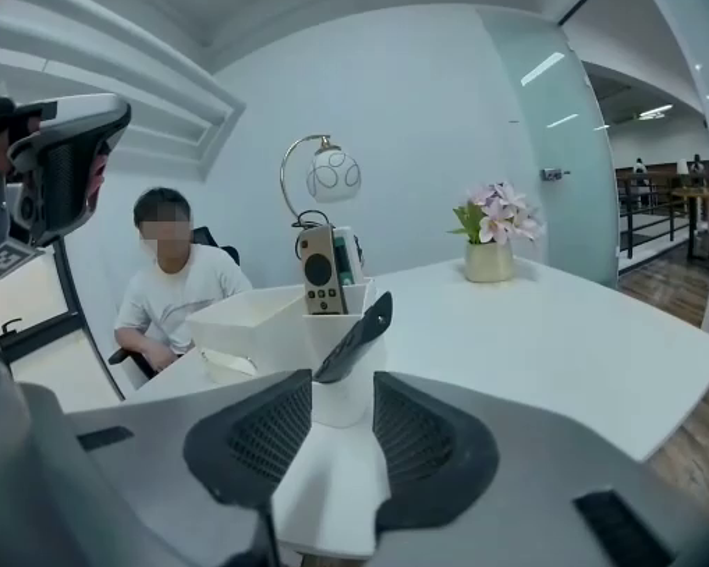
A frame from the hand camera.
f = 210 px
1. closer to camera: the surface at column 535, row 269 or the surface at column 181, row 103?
surface at column 535, row 269
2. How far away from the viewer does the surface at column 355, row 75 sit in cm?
98.7
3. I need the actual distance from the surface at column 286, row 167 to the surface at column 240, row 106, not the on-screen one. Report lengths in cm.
64.7
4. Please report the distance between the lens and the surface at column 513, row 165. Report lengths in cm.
104.9
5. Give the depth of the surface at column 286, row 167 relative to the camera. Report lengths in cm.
121.3
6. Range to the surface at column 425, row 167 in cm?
112.7
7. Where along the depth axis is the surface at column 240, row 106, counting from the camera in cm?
109.1
